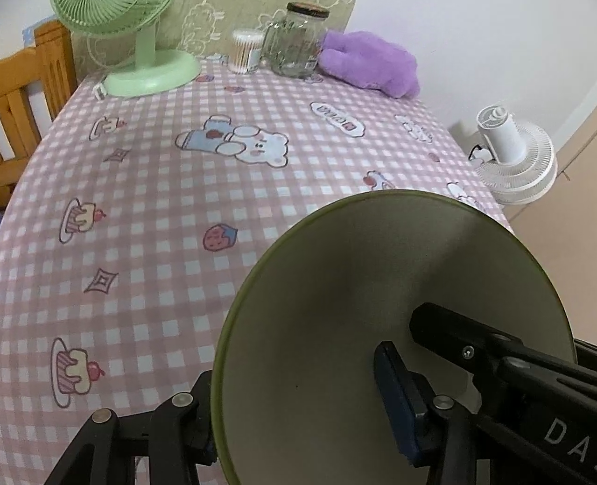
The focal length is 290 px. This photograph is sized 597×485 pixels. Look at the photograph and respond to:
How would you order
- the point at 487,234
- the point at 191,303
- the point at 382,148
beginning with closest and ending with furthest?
the point at 487,234 < the point at 191,303 < the point at 382,148

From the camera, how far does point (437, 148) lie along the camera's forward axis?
0.441 meters

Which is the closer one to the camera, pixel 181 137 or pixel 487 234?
pixel 487 234

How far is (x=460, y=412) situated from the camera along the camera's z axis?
61mm

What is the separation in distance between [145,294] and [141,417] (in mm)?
152

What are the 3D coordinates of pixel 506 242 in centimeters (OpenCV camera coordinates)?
(8.0, -0.2, 9.0)

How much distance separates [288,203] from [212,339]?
0.490 feet

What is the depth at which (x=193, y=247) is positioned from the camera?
0.232m

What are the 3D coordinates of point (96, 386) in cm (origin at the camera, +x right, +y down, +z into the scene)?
(-14.8, 9.8, 15.0)

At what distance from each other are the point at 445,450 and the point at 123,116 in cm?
44.2

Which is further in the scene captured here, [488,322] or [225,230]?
[225,230]

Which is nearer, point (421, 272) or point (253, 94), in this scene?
point (421, 272)

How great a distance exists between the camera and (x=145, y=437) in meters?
0.058

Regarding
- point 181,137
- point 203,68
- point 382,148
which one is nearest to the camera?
point 181,137

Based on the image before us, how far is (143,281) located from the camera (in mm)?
204

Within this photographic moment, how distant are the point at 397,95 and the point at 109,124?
0.516 metres

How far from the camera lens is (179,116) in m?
0.328

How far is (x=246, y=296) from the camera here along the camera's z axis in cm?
7.1

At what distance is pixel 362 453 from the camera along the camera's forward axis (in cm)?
9.2

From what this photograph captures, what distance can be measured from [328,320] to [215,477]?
14.5 centimetres

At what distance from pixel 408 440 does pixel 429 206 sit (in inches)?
3.12

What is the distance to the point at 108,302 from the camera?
187 millimetres

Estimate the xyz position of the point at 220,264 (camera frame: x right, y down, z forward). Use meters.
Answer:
(-0.064, 0.018, 0.229)
